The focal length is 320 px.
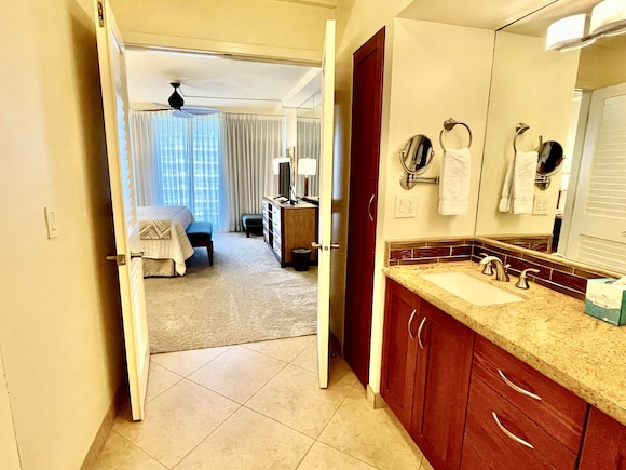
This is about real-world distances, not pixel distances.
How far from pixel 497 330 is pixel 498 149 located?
112 cm

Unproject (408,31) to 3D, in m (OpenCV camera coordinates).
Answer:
(0.46, -0.98, 1.54)

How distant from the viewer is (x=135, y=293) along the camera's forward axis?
1804 millimetres

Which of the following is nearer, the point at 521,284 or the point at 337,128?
the point at 521,284

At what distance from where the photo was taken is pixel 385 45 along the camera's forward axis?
62.9 inches

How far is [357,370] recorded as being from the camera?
215 cm

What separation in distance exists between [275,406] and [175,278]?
259 cm

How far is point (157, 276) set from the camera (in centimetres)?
396

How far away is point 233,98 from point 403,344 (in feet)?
18.8

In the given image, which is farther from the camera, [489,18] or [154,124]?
[154,124]

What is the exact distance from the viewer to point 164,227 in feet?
12.8

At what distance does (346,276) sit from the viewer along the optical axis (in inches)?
90.5

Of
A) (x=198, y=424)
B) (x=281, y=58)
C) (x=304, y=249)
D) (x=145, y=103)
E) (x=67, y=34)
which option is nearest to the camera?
(x=67, y=34)

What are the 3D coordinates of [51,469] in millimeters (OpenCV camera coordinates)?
(-924, 825, 1116)

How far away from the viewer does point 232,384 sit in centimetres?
208

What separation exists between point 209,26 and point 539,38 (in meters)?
1.85

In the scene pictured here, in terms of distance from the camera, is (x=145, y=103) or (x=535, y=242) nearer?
(x=535, y=242)

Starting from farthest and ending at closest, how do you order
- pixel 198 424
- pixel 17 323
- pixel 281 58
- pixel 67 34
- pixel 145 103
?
pixel 145 103
pixel 281 58
pixel 198 424
pixel 67 34
pixel 17 323

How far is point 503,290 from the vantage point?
1.46 meters

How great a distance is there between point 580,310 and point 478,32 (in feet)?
4.58

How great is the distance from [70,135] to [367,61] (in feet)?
5.08

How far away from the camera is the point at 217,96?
5.81m

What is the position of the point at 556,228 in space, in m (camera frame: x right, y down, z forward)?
(1.12, -0.03, 1.50)
